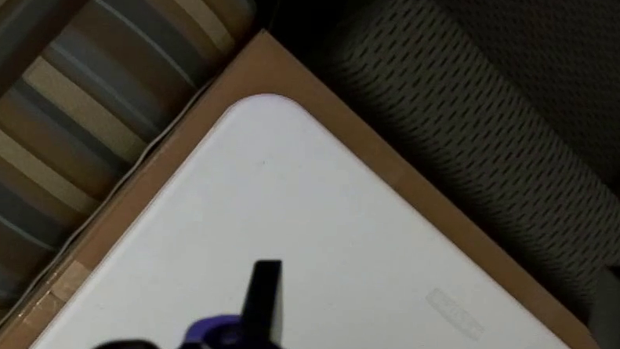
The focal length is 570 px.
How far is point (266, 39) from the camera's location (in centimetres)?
57.5

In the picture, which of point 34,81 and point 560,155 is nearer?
point 34,81

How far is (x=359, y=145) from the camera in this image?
590 millimetres

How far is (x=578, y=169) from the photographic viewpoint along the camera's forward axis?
0.680 metres

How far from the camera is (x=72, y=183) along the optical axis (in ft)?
1.821

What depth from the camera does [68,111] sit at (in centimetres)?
54.5

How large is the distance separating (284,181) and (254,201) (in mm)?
33

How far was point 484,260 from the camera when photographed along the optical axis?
0.625 meters

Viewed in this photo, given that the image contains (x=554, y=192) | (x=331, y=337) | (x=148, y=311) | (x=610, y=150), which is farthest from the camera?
(x=610, y=150)

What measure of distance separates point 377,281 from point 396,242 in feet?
0.141

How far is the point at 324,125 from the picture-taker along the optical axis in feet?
1.894

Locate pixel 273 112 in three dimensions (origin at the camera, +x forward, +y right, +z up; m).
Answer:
(0.531, -0.032, 0.056)

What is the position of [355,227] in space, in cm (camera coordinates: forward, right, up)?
(55.1, 4.4, -5.1)

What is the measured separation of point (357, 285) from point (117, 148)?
266mm

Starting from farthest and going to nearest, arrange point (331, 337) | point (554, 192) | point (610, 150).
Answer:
point (610, 150), point (554, 192), point (331, 337)

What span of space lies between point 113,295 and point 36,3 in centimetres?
40.8

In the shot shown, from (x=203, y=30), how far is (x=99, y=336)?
0.301 m

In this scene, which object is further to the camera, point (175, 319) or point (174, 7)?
point (174, 7)

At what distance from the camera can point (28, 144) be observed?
0.539 metres

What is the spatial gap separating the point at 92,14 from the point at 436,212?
391mm

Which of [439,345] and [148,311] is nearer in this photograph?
[148,311]

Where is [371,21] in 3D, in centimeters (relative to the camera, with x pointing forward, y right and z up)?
(62.4, 6.6, 16.2)

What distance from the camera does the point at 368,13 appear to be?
632 millimetres
